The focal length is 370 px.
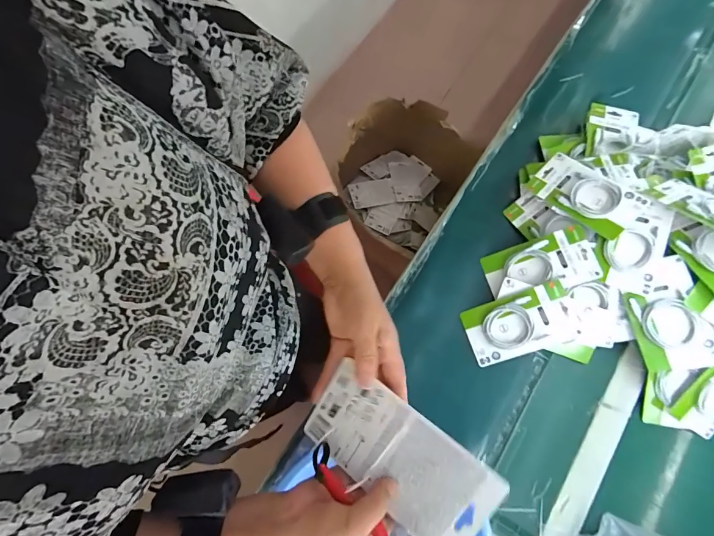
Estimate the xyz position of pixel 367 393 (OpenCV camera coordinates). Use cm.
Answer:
(1.0, 12.4, 36.6)

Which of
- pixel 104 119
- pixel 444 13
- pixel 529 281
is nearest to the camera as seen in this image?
pixel 104 119

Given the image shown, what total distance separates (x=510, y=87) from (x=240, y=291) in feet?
7.477

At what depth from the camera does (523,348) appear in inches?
25.57

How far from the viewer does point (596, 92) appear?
0.865 meters

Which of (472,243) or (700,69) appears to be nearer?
(472,243)

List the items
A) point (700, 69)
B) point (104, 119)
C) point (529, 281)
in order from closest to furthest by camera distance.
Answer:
point (104, 119), point (529, 281), point (700, 69)

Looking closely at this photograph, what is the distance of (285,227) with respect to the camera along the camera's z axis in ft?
1.198

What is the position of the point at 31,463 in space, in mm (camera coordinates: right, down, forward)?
(-155, 93, 176)

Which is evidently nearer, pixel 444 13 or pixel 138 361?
pixel 138 361

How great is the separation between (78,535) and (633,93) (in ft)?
3.839

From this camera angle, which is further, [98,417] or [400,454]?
[400,454]

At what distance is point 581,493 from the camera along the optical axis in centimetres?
61.0

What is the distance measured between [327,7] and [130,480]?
7.164ft

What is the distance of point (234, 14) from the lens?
297mm

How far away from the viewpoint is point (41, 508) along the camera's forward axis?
7.00 inches

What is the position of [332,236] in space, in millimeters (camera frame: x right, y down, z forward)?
(-26, -32, 383)

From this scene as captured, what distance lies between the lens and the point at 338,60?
2171 mm

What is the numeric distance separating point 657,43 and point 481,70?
138.7 cm

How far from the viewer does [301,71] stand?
1.195ft

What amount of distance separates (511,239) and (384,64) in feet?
6.785

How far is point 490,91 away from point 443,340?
198.6cm

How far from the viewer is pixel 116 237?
0.634 ft
